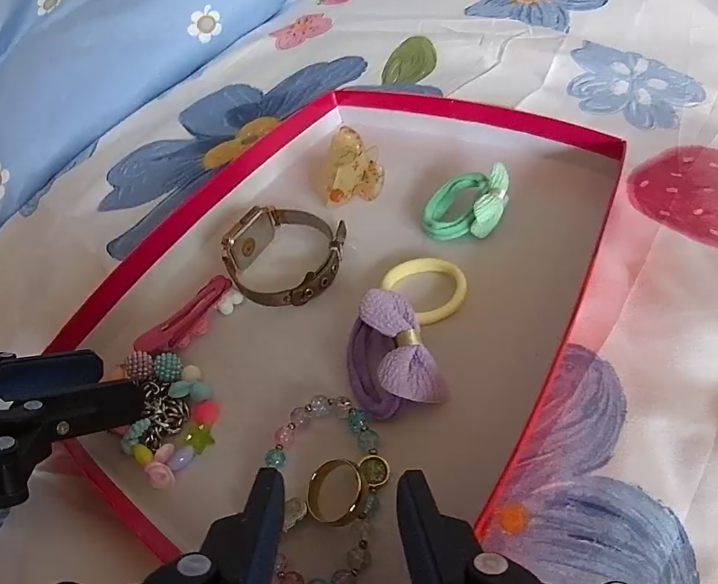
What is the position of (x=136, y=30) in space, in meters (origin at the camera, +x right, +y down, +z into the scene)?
(-0.261, -0.337, 0.430)

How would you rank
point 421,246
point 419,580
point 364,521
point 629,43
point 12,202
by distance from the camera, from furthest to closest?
point 12,202, point 629,43, point 421,246, point 364,521, point 419,580

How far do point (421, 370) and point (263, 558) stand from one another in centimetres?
9.2

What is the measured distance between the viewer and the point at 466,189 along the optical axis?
0.226 meters

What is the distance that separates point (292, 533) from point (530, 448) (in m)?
0.087

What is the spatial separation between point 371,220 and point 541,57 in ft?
0.754

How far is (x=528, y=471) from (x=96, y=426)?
0.154m

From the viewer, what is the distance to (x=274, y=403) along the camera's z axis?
17.2 centimetres

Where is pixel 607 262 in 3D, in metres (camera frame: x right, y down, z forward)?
(0.121, -0.019, 0.192)

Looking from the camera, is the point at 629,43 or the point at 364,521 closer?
the point at 364,521

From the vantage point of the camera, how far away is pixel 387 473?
14.0 centimetres

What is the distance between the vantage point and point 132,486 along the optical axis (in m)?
0.154

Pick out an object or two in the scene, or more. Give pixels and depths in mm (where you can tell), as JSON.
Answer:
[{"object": "colourful charm bracelet", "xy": [171, 428]}, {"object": "red-rimmed tray", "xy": [523, 319], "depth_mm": 174}, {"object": "pastel bead bracelet", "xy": [326, 507]}, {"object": "light blue pillow", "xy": [52, 39], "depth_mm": 420}]

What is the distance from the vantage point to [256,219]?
22.7 cm

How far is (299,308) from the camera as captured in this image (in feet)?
0.672

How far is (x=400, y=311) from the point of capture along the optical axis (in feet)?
0.547

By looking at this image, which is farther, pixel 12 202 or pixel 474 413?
pixel 12 202

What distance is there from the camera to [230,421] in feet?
0.556
